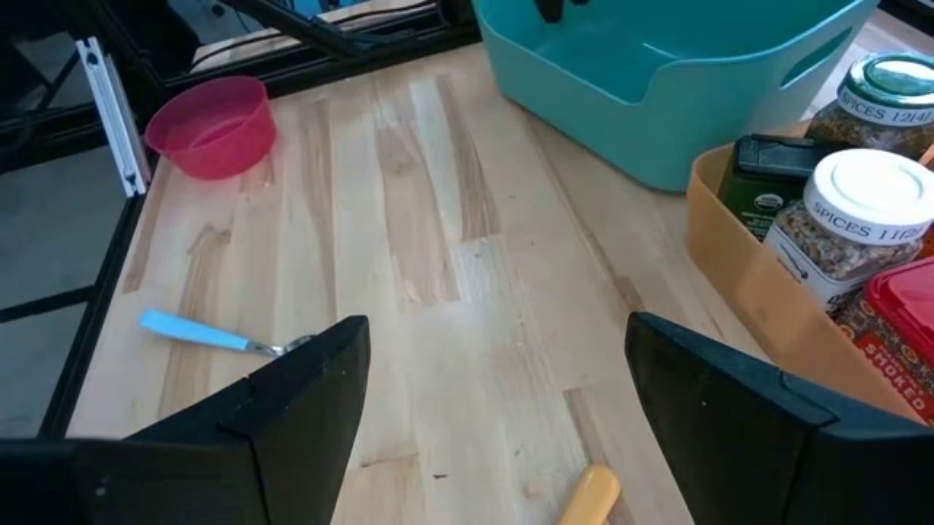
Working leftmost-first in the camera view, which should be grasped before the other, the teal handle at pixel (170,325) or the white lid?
The teal handle

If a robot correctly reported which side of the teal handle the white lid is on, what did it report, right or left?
Right

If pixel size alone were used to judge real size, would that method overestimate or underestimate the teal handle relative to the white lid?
Underestimate

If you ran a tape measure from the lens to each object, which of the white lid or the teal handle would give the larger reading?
The teal handle

